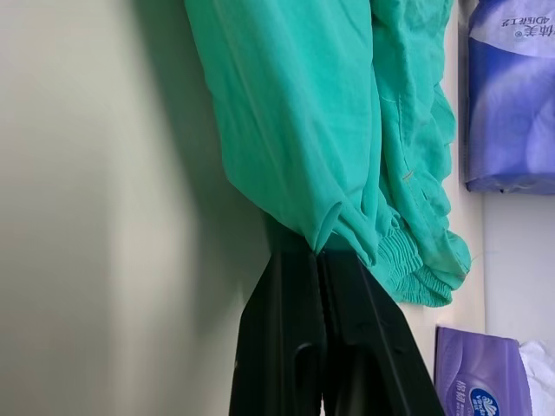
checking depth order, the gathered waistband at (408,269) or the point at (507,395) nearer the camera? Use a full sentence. For the gathered waistband at (408,269) versus the point at (507,395), closer to the camera is the gathered waistband at (408,269).
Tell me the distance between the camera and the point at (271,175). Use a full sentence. From the lens, the point at (271,175) is about 8.0 cm away.
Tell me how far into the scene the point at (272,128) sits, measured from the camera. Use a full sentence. The point at (272,128) sits 7.6 cm from the camera.
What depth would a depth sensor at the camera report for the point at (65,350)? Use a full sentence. The point at (65,350) appears at a camera distance of 7.5 cm.
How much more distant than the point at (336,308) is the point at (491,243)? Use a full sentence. Seen from the camera, the point at (491,243) lies further off than the point at (336,308) by about 47.4 cm.
